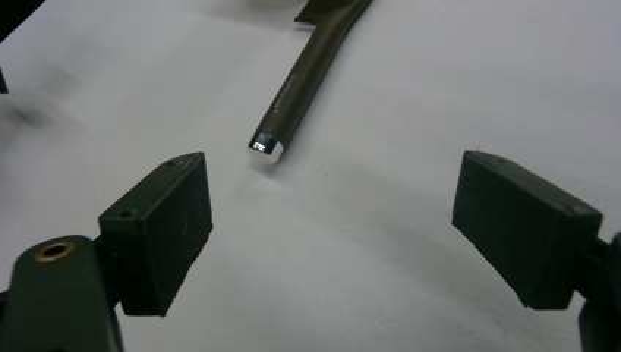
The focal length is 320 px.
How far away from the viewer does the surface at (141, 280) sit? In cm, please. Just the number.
7.0
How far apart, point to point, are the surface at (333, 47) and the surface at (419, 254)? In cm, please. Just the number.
13.6
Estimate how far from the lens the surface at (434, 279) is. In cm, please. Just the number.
13.0
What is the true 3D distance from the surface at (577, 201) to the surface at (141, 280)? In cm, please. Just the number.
9.8
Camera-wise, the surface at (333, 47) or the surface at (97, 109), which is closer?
surface at (333, 47)
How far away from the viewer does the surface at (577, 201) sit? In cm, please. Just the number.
6.9
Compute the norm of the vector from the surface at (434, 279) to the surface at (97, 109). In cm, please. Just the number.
29.9
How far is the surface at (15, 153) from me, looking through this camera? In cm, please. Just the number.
29.3
